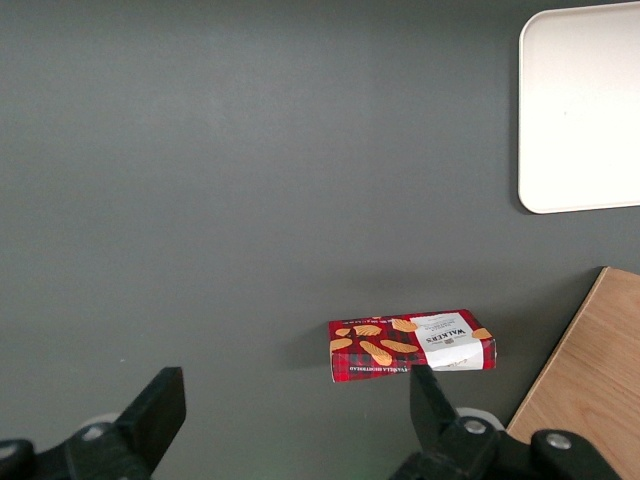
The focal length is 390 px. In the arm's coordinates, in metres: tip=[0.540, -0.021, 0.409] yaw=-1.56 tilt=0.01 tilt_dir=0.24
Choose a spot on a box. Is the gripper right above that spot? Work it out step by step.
Box: pixel (370, 347)
Where the gripper would land: (313, 237)
Gap right in the picture ≈ 0.074 m
Gap up in the picture ≈ -0.137 m
Picture right, in the arm's axes = (cos(yaw), sin(yaw)) = (cos(-1.56), sin(-1.56)) = (0.011, -1.000)
Picture up, in the arm's axes = (-sin(yaw), cos(yaw)) = (1.000, 0.011)
Move = gap right × picture right + gap up × picture up = 0.074 × (0.011, -1.000) + (-0.137) × (1.000, 0.011) = (-0.136, -0.076) m
Target = tip + move = (0.540, -0.021) + (-0.136, -0.076) = (0.404, -0.097) m
Distance to move = √((-0.136)² + (-0.076)²) = 0.156 m
Lined up (within 0.02 m)? 0.156 ≥ 0.02, so no
